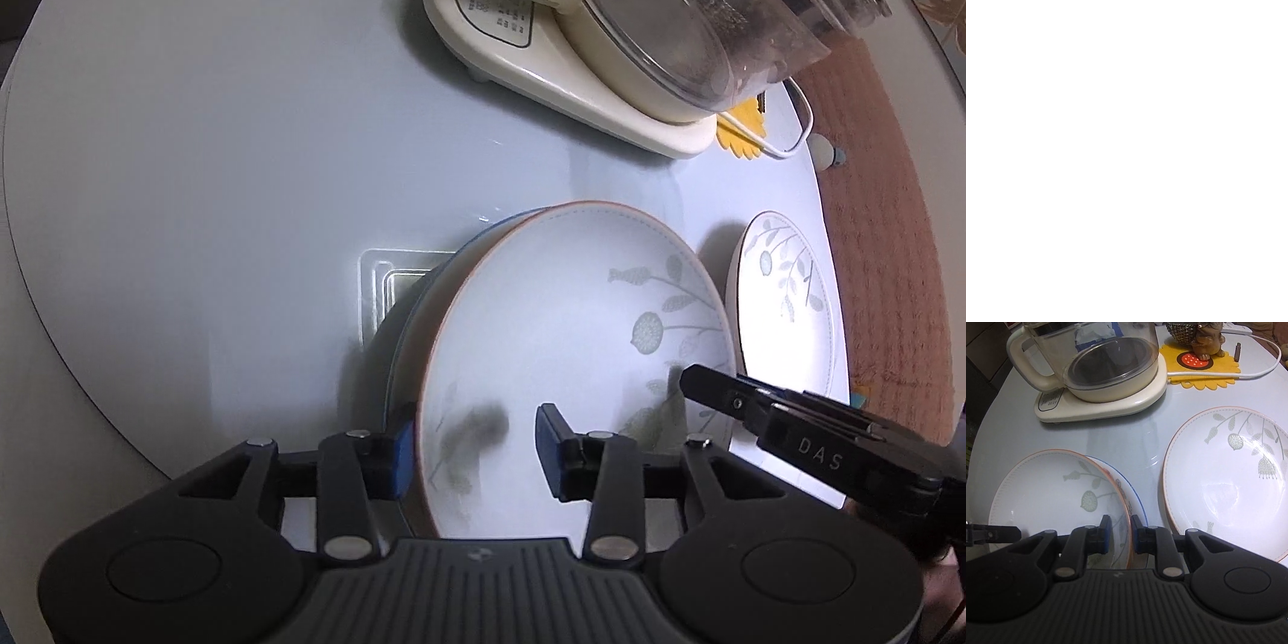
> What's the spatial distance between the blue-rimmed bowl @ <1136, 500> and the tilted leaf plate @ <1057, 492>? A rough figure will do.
As the crow flies, the blue-rimmed bowl @ <1136, 500> to the tilted leaf plate @ <1057, 492> is 89 mm.
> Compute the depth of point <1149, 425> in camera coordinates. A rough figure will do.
The depth at point <1149, 425> is 242 mm.
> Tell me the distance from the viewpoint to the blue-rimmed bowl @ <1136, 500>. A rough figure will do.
In this image, the depth of the blue-rimmed bowl @ <1136, 500> is roughly 157 mm.
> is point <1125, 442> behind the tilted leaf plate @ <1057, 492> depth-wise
Yes
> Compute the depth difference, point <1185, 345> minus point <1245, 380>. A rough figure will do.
Depth-wise, point <1185, 345> exceeds point <1245, 380> by 49 mm.
